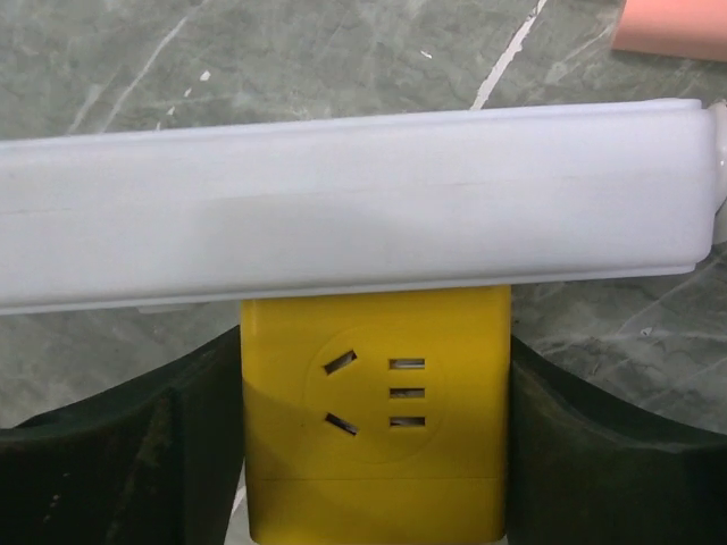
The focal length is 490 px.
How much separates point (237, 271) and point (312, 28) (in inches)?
5.01

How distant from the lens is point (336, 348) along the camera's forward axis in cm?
10.3

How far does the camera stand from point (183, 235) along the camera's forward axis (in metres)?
0.089

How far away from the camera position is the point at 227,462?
0.116 m

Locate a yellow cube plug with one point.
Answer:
(376, 432)

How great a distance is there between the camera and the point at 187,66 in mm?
198

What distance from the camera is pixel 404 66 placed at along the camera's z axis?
0.557 ft

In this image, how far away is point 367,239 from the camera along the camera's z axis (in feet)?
0.284

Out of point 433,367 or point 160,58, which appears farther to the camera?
point 160,58

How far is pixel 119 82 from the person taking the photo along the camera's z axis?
0.210 m

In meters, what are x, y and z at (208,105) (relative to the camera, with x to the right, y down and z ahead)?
(-0.061, -0.066, 0.197)

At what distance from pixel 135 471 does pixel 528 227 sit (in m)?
0.074

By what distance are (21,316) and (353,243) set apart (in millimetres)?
221

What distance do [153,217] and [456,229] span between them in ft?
0.176

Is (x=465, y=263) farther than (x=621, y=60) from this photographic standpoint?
No

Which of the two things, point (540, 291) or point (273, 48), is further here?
point (273, 48)

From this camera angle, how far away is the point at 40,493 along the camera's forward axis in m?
0.057

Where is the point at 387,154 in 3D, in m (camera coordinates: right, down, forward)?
(0.004, -0.021, 0.086)
